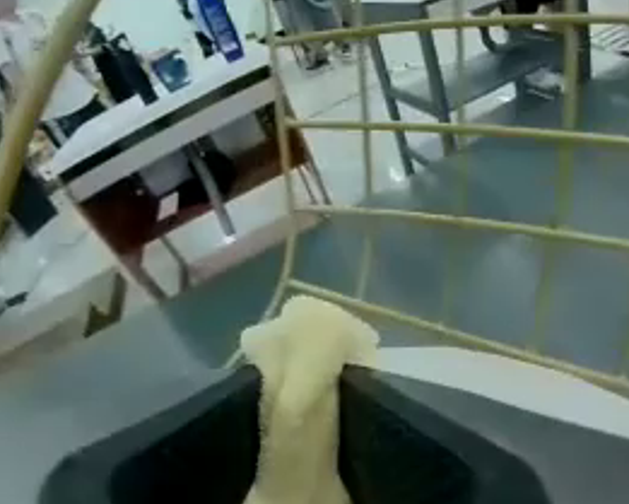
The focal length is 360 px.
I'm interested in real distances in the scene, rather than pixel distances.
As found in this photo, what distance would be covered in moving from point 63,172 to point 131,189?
355 mm

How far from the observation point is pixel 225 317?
0.857 meters

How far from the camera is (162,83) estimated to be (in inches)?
27.92

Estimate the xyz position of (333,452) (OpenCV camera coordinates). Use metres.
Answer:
(0.006, 0.063, 0.110)

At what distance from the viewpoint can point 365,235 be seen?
94.0cm

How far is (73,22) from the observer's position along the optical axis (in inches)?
4.60

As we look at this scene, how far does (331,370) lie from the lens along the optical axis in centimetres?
11.1

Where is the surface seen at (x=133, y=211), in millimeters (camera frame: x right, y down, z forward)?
(-559, -113, 1041)

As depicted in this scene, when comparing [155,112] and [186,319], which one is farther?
[186,319]

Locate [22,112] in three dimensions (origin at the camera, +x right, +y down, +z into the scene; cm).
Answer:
(-13.0, -5.6, 12.4)

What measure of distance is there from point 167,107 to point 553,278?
0.883 m

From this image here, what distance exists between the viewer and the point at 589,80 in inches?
41.12

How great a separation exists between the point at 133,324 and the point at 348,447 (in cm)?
95.8

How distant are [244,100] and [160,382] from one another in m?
0.659

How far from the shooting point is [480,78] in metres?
1.008

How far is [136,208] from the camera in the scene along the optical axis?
3.493 ft

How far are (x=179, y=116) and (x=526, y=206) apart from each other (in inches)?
33.73

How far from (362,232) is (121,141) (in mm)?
637

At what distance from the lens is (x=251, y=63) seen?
716 mm
